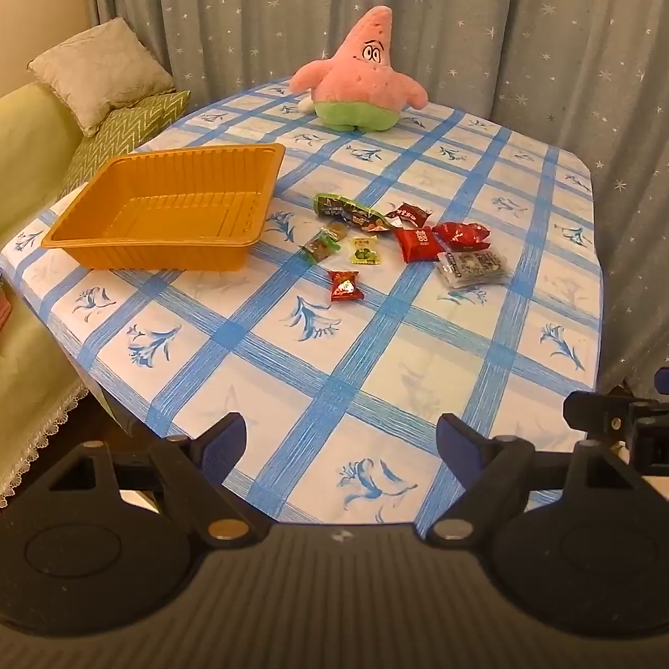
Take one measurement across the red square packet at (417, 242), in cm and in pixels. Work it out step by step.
Physical size ≈ 3.9 cm
Edges: (416, 227), (419, 261)
Size in the image = √((419 - 416)² + (261 - 227)²) = 34 px
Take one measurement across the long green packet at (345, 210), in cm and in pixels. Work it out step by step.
Physical size ≈ 10.0 cm
Edges: (313, 200), (391, 226)
Size in the image = √((391 - 313)² + (226 - 200)²) = 82 px
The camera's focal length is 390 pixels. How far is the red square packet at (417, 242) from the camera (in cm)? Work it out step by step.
Distance = focal length · physical size / size in the image = 390 · 3.9 / 34 = 44.7 cm
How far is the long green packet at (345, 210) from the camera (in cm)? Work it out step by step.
Distance = focal length · physical size / size in the image = 390 · 10.0 / 82 = 47.6 cm
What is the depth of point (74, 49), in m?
0.824
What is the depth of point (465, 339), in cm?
36.5
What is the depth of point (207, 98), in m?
1.191
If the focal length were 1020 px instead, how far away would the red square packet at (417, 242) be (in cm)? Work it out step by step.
Distance = focal length · physical size / size in the image = 1020 · 3.9 / 34 = 117.0 cm
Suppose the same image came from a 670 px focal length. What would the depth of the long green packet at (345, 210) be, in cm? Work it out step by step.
Distance = focal length · physical size / size in the image = 670 · 10.0 / 82 = 81.7 cm
